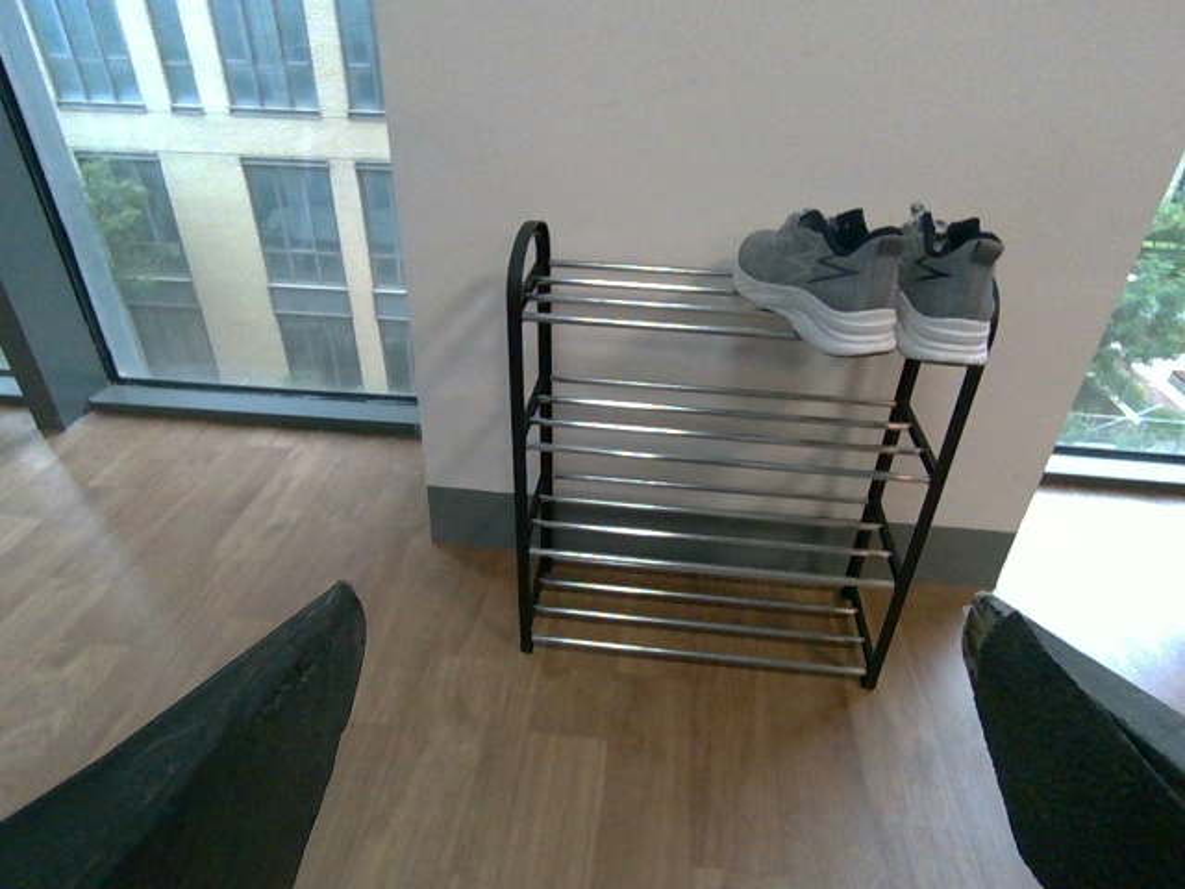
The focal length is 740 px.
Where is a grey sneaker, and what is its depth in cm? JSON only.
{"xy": [824, 273], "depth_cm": 63.7}
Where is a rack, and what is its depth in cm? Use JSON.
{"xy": [602, 536], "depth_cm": 108.1}
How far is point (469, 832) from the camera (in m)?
0.780
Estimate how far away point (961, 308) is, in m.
0.600
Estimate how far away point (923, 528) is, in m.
0.841
